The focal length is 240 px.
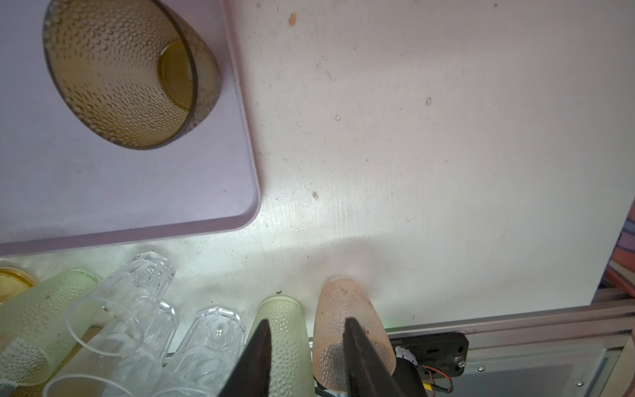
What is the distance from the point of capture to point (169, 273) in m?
0.252

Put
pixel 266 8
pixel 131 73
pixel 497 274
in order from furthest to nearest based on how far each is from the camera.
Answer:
pixel 497 274 > pixel 266 8 > pixel 131 73

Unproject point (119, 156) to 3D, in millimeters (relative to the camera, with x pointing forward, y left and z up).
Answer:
(207, 181, 36)

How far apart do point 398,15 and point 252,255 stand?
0.799 feet

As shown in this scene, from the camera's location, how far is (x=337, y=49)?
18.8 centimetres

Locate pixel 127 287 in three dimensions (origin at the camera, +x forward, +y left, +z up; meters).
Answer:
(0.204, 0.171, -0.075)

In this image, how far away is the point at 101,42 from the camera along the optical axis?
0.130 m

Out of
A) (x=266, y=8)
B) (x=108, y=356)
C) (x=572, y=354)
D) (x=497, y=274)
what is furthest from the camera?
(x=572, y=354)

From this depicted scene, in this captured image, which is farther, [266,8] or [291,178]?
[291,178]

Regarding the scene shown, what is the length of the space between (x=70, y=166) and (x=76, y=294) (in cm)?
12.3

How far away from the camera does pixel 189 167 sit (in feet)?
0.702

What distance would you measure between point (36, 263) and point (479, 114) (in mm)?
480

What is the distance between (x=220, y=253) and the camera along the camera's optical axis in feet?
0.835

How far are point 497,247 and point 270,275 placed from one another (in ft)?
0.843

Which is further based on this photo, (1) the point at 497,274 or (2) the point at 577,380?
(2) the point at 577,380

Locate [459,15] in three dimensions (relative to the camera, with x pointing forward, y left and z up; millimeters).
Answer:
(186, -109, 131)

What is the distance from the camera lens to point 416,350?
31.3 cm

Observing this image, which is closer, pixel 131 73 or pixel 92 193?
pixel 131 73

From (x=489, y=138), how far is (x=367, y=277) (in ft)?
0.585

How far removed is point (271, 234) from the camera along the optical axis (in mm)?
248

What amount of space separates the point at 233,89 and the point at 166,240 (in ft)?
0.540

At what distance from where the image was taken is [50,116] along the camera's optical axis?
0.192 m

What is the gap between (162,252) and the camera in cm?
25.1
